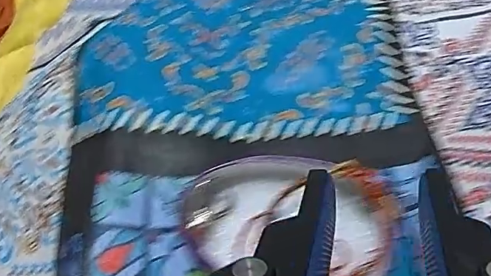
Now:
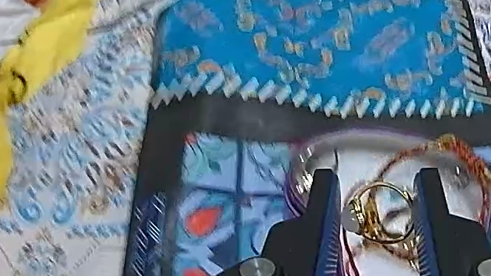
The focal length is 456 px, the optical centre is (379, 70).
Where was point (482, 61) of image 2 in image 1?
[407, 69]
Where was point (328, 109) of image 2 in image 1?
[235, 137]
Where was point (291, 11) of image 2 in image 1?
[206, 34]
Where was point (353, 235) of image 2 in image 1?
hidden
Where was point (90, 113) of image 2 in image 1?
[19, 156]
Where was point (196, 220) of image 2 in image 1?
[108, 258]
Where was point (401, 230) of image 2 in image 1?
hidden
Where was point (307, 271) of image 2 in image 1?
on the gripper
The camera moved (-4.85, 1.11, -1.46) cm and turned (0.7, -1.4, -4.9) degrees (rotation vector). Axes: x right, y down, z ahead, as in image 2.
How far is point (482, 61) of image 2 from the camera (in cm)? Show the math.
Same point in image 1: (407, 69)
Lens distortion: small
Without the rotation = (407, 69) rotated by (-0.7, 1.4, 4.9) degrees = (418, 77)
Disparity in x = 418 - 482 = -64 px
Pixels from centre = 418 - 379 = 39 px
Depth = (focal length * move right - pixels from centre * move ahead) / disparity = (456 * (-4.85) - 39 * (-1.46)) / (-64) = (-2211.6 - (-56.94)) / (-64) = -2154.66 / (-64) = 33.7 cm
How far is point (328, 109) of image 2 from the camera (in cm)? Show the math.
Same point in image 1: (235, 137)
Lens distortion: too large to triangulate
Depth by eye: about 27.2 cm
